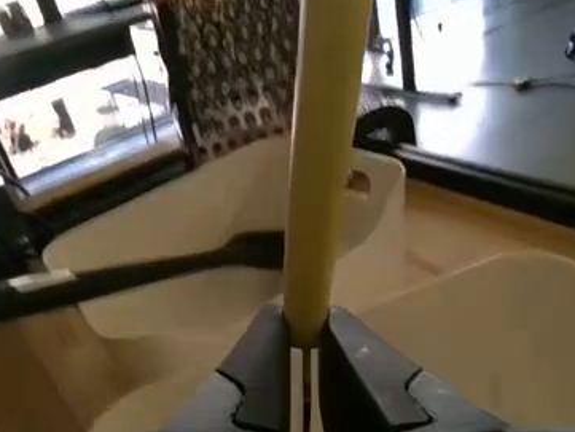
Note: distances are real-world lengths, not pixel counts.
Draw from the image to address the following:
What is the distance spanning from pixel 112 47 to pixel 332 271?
906 mm

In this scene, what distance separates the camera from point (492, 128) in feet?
8.737

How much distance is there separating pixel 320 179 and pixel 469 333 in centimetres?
15.8

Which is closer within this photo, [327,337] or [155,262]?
[327,337]

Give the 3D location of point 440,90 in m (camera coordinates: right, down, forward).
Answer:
(0.922, -0.762, 3.229)

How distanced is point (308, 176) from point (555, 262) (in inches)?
6.41

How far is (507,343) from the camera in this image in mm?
220

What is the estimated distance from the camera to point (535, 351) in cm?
22.0

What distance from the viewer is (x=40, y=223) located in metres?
0.496

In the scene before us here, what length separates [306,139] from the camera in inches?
3.29

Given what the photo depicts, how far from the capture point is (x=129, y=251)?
340 millimetres

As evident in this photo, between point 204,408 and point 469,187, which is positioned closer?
point 204,408

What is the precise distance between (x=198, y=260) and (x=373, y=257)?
104 millimetres

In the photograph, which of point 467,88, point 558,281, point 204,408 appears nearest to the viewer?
point 204,408

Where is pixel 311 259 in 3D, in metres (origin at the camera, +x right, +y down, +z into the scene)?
(0.004, 0.008, 0.091)

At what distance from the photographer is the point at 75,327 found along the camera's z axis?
371 mm

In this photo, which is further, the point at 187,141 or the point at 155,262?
the point at 187,141

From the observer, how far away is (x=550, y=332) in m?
0.214

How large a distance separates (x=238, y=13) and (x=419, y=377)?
1.225ft

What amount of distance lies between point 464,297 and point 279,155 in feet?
0.709

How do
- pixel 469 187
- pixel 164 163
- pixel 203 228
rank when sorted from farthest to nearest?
1. pixel 164 163
2. pixel 469 187
3. pixel 203 228

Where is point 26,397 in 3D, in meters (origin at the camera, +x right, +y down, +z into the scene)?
(-0.167, 0.116, 0.315)

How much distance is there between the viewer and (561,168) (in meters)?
2.192
